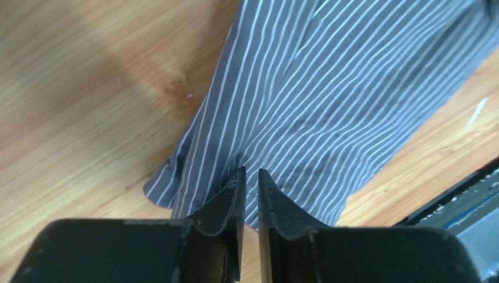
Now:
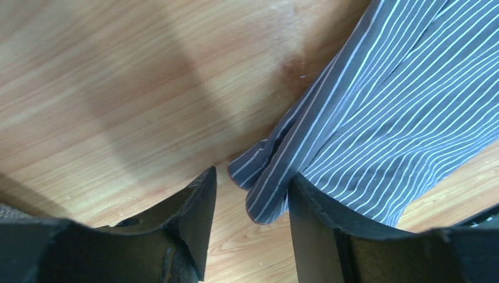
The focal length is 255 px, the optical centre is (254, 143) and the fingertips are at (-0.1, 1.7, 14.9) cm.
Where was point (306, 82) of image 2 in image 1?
[196, 100]
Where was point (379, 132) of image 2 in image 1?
[291, 129]
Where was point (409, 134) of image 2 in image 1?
[325, 128]
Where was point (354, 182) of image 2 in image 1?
[281, 182]
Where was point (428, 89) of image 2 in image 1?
[332, 83]
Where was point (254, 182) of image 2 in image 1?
[171, 198]
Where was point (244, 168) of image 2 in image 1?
[155, 186]
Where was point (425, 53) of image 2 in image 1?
[316, 49]
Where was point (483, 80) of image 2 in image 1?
[387, 69]
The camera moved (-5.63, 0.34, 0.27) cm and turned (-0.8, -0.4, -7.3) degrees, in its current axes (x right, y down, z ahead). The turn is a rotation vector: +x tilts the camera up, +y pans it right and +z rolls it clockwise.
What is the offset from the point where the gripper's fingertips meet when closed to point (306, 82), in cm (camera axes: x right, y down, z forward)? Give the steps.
Match in image 1: (196, 100)
Lens distortion: small
Corrected for the turn = (196, 100) rotated by (0.8, 0.4, 7.3) degrees = (204, 89)
Parallax in x = 204 − 306 = -102 px
Pixels from centre = 204 − 254 = -50 px
Depth = (focal length × move right − pixels from centre × move ahead) / parallax = (255 × (-5.63) − (-50) × 0.27) / (-102) = (-1435.65 − (-13.5)) / (-102) = -1422.15 / (-102) = 13.9 cm
Right of the camera = (x − centre x) × depth / focal length = (306 − 254) × 13.9 / 255 = 2.8 cm
Down from the camera = (y − centre y) × depth / focal length = (82 − 143) × 13.9 / 255 = -3.3 cm
From the fingertips = (right, down, depth) − fingertips = (2.8, -3.3, 13.9) − (-0.1, 1.7, 14.9) = (2.9, -5.0, -1.0) cm
Would closing now pinch that exact spot? no
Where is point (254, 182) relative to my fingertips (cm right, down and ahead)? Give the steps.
Match in image 1: (171, 198)
Lens distortion: small
Corrected for the turn = (171, 198) rotated by (0.8, 0.4, 7.3) degrees = (167, 183)
Parallax in x = 167 − 254 = -87 px
Pixels from centre = 167 − 254 = -87 px
Depth = (focal length × move right − pixels from centre × move ahead) / parallax = (255 × (-5.63) − (-87) × 0.27) / (-87) = (-1435.65 − (-23.49)) / (-87) = -1412.16 / (-87) = 16.2 cm
Right of the camera = (x − centre x) × depth / focal length = (254 − 254) × 16.2 / 255 = 0.0 cm
Down from the camera = (y − centre y) × depth / focal length = (182 − 143) × 16.2 / 255 = 2.5 cm
From the fingertips = (right, down, depth) − fingertips = (0.0, 2.5, 16.2) − (-0.1, 1.7, 14.9) = (0.1, 0.8, 1.3) cm
Would closing now pinch that exact spot? maybe
